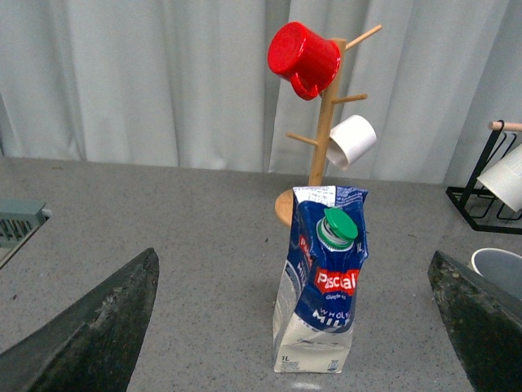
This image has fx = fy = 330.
In the pointing direction, the distance still to close between the jaws and the red mug is 34.7 cm.
In the pointing direction, the distance still to close between the jaws and the cup located at <352, 138> is 41.4 cm.
The horizontal and vertical correction to target the red mug is 4.5 cm to the right and 1.9 cm up.
The lateral offset of the cup located at <352, 138> from the gripper fingertips is 13.6 cm to the right.
